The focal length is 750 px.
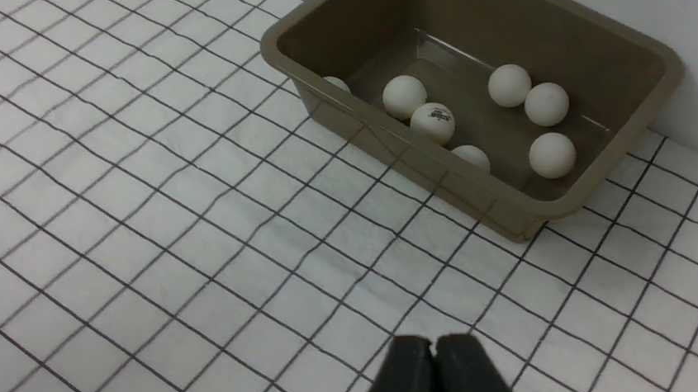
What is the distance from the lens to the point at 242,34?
2.652 ft

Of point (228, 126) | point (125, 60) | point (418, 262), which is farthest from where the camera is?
point (125, 60)

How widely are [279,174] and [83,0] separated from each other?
0.34 metres

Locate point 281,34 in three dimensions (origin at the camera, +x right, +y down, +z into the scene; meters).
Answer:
(-0.058, -0.140, 0.653)

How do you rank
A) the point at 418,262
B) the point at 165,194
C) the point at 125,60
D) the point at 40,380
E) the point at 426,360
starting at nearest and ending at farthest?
the point at 426,360 → the point at 40,380 → the point at 418,262 → the point at 165,194 → the point at 125,60

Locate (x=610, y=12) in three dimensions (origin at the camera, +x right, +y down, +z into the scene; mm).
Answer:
(233, -164, 655)

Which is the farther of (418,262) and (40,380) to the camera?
(418,262)

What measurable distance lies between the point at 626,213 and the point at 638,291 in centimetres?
8.0

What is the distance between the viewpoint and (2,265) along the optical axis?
617 millimetres

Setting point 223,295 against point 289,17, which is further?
point 289,17

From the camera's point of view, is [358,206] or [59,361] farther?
[358,206]

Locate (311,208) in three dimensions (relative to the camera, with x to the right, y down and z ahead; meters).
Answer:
(-0.033, 0.011, 0.650)

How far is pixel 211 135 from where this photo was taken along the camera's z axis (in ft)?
2.33

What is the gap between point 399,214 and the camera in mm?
643

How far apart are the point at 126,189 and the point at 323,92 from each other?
7.73 inches

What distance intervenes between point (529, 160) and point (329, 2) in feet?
0.76

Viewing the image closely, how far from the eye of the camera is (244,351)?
0.56 meters

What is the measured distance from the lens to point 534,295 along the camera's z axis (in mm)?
587

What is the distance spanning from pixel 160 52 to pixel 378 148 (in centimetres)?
27.5

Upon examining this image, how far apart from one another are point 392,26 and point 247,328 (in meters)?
0.36

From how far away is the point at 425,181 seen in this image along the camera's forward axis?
2.121 feet

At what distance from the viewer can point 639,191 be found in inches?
25.74

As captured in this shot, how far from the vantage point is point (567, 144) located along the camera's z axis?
25.13 inches
